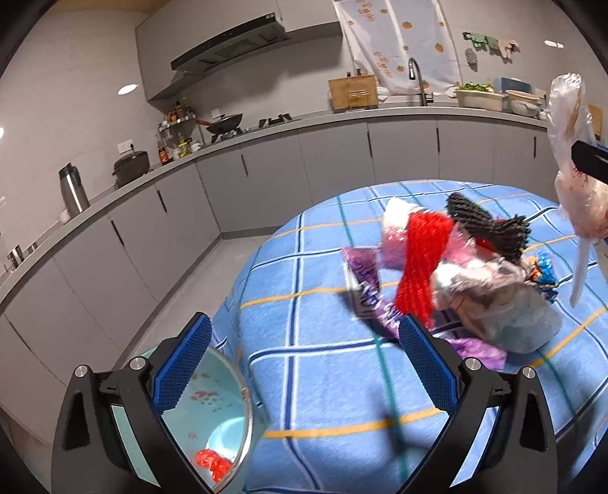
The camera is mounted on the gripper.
Depth comparison between the teal bin at (213, 429) and pixel (439, 186): which is farther?
a) the teal bin at (213, 429) b) pixel (439, 186)
b
What distance separates pixel (306, 192) from the camera?
a) 88cm b) 51cm c) 153cm
c
Depth estimate for pixel (273, 193), please.
a) 159cm b) 77cm c) 18cm d) 38cm
a
At what distance from the camera does the blue checked tablecloth at (323, 361) appear?
a) 11cm b) 7cm c) 19cm
c
